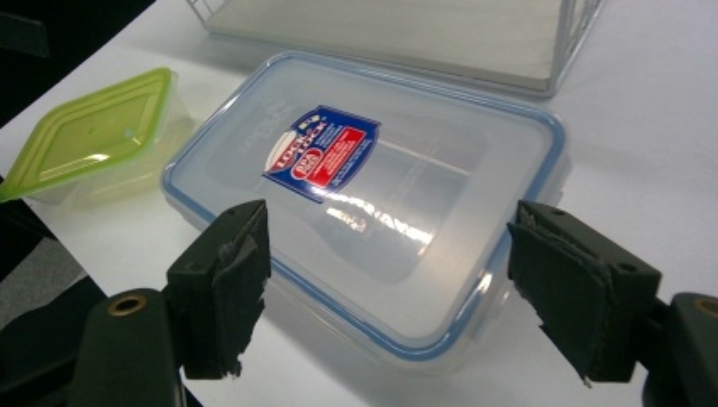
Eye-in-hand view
**Determine whether the box near (390, 161) is wider than 24 centimeters. Yes or no?**
no

**What is the distance between the box near (390, 161) and the red-and-blue label near (320, 153), measured point to point in cm? Reply in plain English.**
In the real scene, the box near (390, 161) and the red-and-blue label near (320, 153) are separated by 3.7 centimeters, point to point.

**Which of the green lid near (95, 131) and the box near (390, 161) is at the greater distance from the camera? Reply in plain English.**
Of the green lid near (95, 131) and the box near (390, 161), the more distant from the viewpoint is the green lid.

